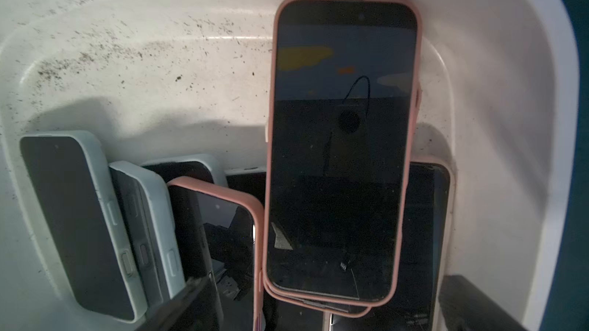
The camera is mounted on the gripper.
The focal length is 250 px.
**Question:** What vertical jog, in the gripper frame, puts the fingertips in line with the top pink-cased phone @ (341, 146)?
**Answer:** 32 mm up

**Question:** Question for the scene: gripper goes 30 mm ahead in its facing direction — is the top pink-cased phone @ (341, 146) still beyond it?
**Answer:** yes

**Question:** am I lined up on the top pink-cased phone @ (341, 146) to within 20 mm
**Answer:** no

